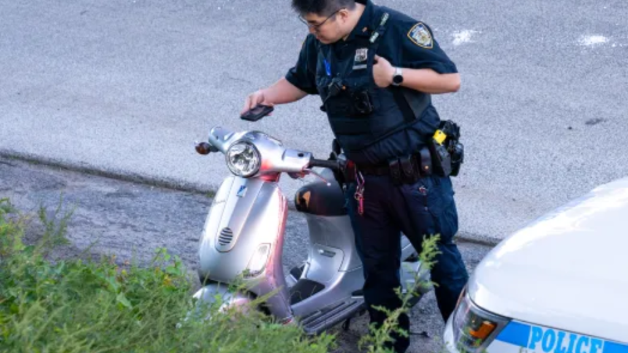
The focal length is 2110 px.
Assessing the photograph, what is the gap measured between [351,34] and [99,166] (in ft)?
19.0

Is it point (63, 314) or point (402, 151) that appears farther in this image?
point (402, 151)

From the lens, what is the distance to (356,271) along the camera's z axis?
398 inches

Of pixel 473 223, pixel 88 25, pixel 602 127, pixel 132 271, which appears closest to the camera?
pixel 132 271

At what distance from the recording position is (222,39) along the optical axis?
62.8ft

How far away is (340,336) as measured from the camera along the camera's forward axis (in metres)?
10.1

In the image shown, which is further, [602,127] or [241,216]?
[602,127]

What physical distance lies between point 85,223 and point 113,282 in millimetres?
4446

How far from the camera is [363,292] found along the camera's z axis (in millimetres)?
9609

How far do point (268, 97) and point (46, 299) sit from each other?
293 centimetres

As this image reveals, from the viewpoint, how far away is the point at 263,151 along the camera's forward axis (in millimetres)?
8875

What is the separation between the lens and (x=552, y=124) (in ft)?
49.0

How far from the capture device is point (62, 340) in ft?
19.7

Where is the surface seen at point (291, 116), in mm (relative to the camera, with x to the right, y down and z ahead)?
(-168, -448, 15828)

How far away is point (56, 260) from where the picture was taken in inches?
430

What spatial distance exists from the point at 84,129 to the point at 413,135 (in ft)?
22.9

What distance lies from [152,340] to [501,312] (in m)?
1.13

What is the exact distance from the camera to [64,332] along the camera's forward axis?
600 cm

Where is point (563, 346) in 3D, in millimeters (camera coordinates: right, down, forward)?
(754, 515, 6391)

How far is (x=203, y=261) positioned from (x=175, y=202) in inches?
165

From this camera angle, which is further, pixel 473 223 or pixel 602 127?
pixel 602 127

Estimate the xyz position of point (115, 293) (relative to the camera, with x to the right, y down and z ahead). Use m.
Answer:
(-0.73, 0.43, 7.78)

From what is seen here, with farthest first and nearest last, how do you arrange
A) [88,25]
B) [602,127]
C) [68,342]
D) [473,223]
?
1. [88,25]
2. [602,127]
3. [473,223]
4. [68,342]
